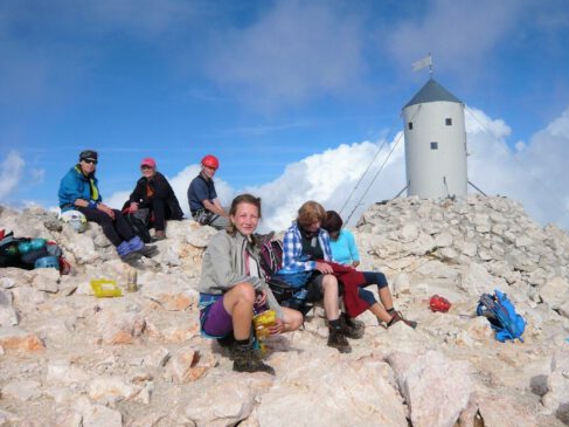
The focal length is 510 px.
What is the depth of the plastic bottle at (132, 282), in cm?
789.5
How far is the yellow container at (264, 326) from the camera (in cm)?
532.4
